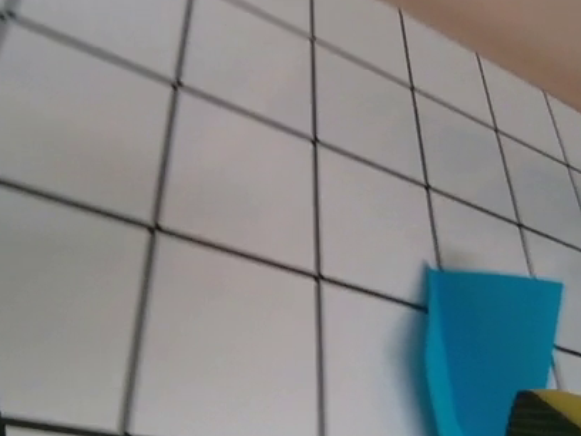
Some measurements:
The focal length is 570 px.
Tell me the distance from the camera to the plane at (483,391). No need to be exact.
34 centimetres
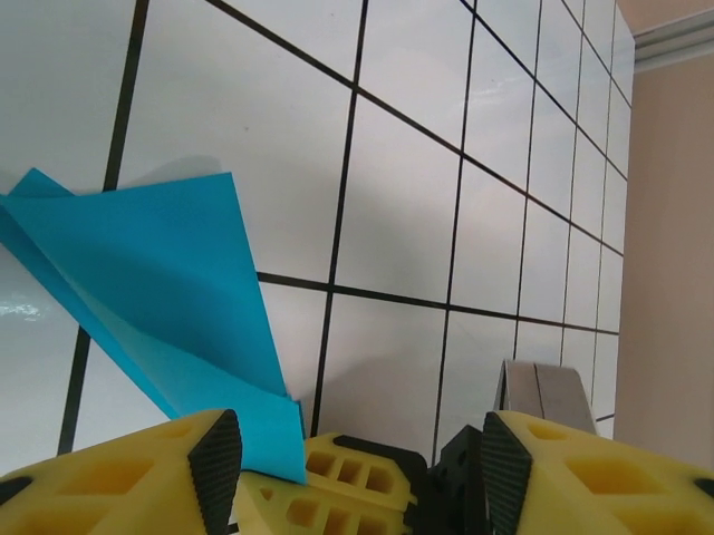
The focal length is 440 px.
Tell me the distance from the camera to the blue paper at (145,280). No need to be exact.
15 centimetres
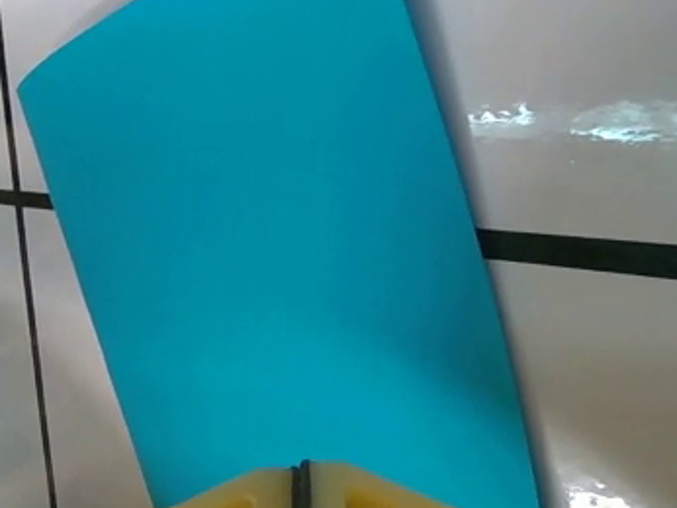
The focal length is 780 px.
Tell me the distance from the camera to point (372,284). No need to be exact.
12 centimetres
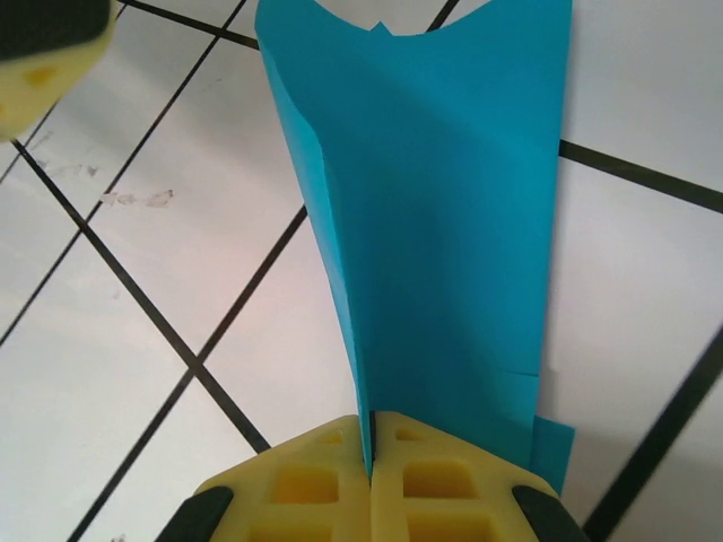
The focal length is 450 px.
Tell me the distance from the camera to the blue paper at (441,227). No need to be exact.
11 centimetres
